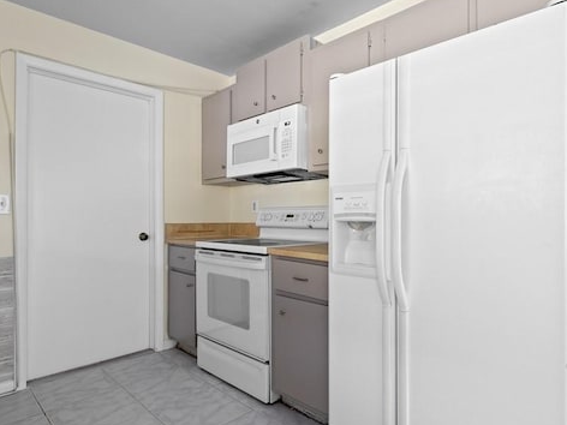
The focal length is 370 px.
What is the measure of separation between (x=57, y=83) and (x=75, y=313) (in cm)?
163

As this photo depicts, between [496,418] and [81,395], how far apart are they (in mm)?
2336

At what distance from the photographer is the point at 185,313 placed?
2.92 meters

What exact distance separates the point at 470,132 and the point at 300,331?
1.28 meters

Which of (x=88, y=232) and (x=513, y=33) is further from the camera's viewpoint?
(x=88, y=232)

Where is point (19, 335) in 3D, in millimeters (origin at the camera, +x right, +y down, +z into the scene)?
(-1682, 794, 2463)

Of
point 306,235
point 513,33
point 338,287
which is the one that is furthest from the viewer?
point 306,235

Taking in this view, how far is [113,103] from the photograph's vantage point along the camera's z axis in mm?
2968

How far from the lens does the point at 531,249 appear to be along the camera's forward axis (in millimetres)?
1060

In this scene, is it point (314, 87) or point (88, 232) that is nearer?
point (314, 87)

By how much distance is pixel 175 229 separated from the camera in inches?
127

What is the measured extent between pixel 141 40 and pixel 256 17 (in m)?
0.99

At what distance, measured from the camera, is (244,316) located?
7.57 ft

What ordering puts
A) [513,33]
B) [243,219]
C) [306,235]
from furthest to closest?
[243,219] → [306,235] → [513,33]

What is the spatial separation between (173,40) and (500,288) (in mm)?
2803

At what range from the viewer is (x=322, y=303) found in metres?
1.84

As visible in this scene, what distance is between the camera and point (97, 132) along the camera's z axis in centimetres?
290

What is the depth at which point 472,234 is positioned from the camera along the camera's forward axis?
46.4 inches

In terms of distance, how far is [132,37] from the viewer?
2.90 meters

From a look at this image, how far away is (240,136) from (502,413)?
2292mm

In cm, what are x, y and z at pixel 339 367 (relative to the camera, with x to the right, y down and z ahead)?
(24, 67, 157)

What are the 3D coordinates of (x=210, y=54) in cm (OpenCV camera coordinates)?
(-59, -129, 314)

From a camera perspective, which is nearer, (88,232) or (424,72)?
(424,72)
